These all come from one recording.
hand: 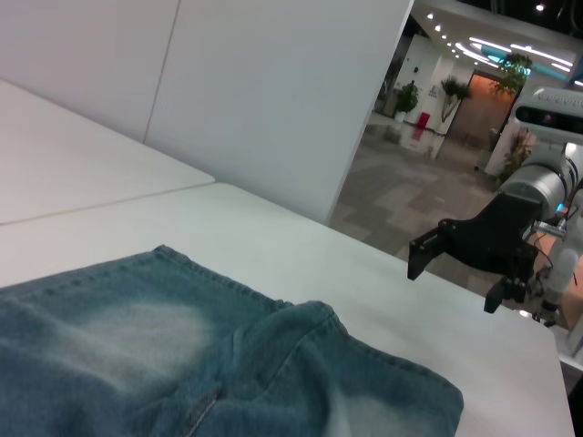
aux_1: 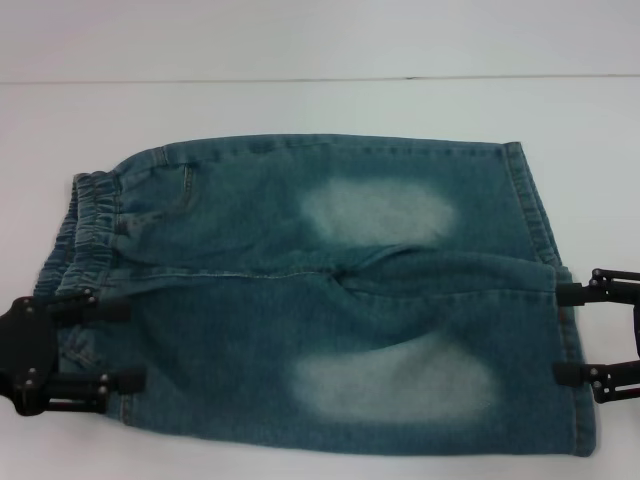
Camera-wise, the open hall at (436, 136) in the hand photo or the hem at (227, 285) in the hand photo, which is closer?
the hem
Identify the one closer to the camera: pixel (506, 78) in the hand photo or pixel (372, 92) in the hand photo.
pixel (372, 92) in the hand photo
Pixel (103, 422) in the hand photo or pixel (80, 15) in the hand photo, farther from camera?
pixel (80, 15) in the hand photo
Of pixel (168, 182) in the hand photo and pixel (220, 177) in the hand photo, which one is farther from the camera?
pixel (220, 177) in the hand photo
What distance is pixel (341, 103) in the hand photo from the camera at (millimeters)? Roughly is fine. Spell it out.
nine hundred forty millimetres
